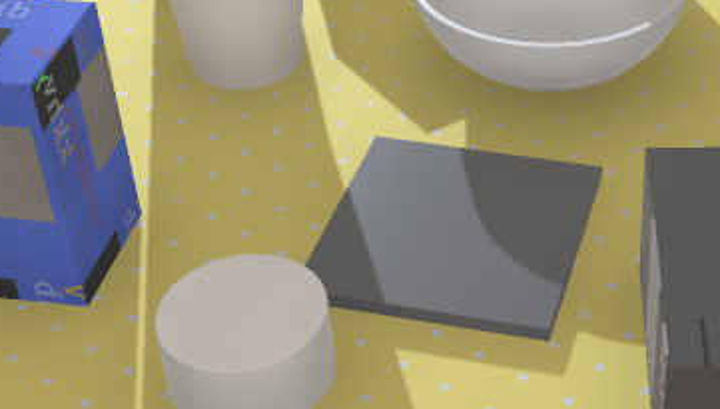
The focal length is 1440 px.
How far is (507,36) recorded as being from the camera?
660mm

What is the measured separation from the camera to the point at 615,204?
566 millimetres

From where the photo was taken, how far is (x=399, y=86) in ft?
2.11

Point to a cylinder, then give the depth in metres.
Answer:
(246, 344), 0.480 metres

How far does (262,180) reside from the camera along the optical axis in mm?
597

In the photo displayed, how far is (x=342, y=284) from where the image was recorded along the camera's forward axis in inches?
21.04

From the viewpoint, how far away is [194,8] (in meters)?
0.62

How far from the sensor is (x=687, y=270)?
44.5cm

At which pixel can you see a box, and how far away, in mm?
(2, 144), 504 mm
